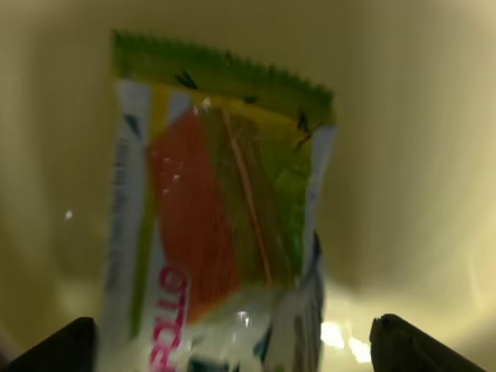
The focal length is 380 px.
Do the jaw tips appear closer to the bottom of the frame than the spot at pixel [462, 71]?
yes
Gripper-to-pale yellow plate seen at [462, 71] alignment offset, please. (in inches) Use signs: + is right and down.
(+2.2, -2.4)
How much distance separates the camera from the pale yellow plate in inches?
3.5
